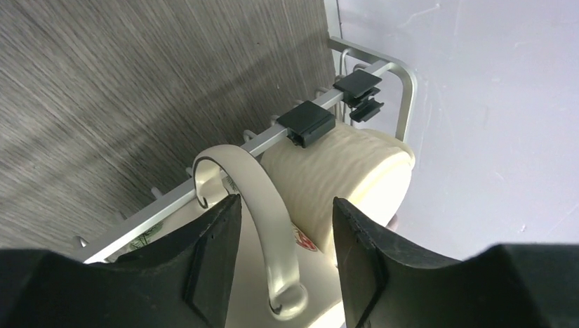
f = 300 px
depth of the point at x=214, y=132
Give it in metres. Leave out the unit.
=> 0.251
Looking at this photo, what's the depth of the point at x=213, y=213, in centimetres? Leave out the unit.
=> 11.7
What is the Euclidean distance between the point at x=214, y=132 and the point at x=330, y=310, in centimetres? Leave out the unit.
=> 16.6
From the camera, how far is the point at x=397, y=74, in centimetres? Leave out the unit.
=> 25.1
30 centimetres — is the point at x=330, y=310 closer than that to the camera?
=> Yes
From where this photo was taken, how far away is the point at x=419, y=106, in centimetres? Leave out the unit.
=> 31.8
